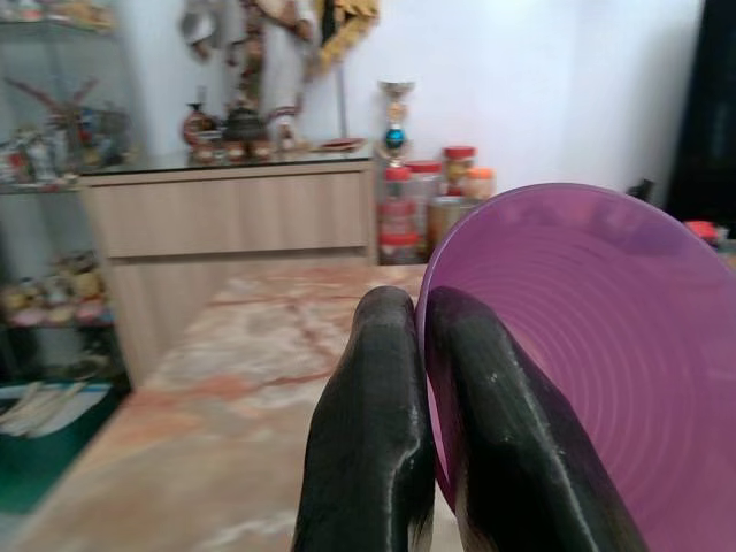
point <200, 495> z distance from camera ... 33 cm
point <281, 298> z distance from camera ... 67 cm
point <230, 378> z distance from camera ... 47 cm
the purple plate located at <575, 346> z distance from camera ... 14 cm
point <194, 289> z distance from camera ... 94 cm
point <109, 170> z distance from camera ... 88 cm
